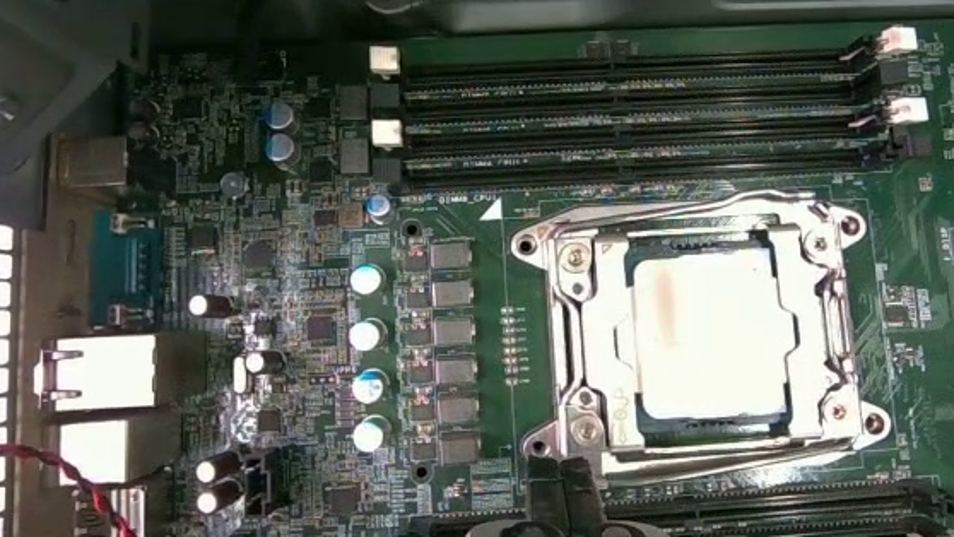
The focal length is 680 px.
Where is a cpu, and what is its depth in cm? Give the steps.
Position in the image: (712, 325)
Edge pixels: (708, 253), (719, 418)
Apparent span = √((719 - 708)² + (418 - 253)²) = 165 px
True span ≈ 4.4 cm
Distance from the camera = focal length · true span / apparent span = 680 · 4.4 / 165 = 18.1 cm
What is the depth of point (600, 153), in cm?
19.3
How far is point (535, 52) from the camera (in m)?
0.20
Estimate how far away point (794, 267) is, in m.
0.19
